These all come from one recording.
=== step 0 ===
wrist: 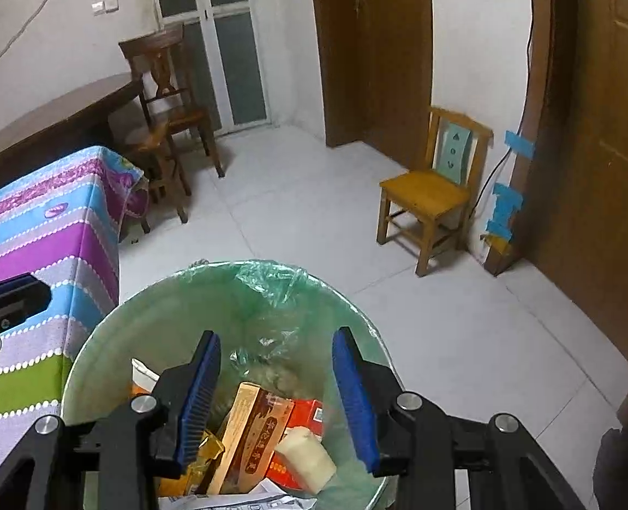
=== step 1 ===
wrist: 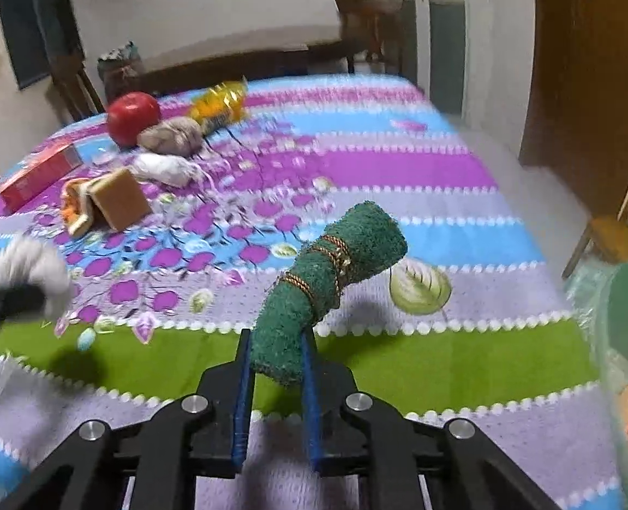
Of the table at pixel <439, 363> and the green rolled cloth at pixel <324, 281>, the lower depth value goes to the green rolled cloth.
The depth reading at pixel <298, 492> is 4 in.
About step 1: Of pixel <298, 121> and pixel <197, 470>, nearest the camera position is pixel <197, 470>.
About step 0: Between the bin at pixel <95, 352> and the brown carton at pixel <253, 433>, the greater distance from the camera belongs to the brown carton.
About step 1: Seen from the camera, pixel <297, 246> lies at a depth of 9 in.
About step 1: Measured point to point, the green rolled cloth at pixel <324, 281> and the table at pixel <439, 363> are 3 in apart.
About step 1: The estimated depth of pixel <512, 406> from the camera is 5 in.
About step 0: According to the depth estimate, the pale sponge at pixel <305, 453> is 9 in from the camera.
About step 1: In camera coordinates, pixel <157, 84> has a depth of 42 in.
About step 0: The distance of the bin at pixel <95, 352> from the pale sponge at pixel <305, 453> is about 7 in.
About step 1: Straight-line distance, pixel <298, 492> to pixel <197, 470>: 3 in.
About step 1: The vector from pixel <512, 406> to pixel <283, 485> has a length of 4 in.
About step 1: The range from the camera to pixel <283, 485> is 4 in.
